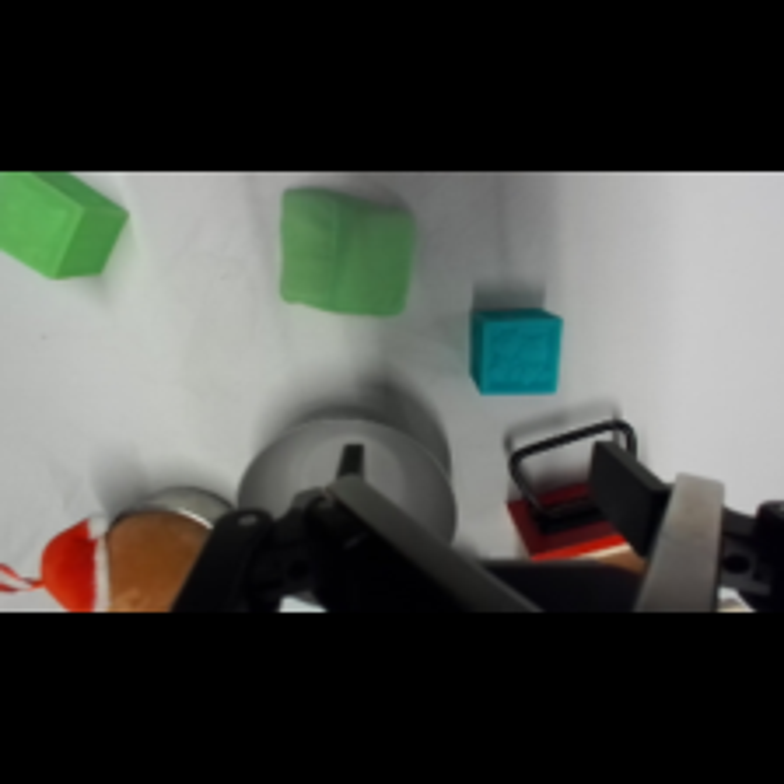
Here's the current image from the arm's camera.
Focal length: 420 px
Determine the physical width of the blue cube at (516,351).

2.3 inches

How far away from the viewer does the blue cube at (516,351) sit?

11.8 inches

